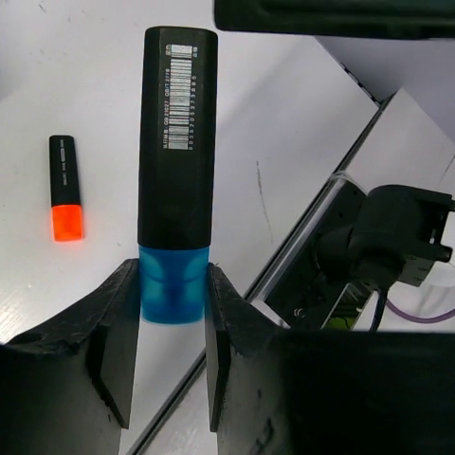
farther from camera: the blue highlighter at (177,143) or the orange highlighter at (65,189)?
The orange highlighter sits farther back.

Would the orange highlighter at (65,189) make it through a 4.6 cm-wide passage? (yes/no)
yes

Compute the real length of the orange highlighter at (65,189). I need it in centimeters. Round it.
10 cm end to end.

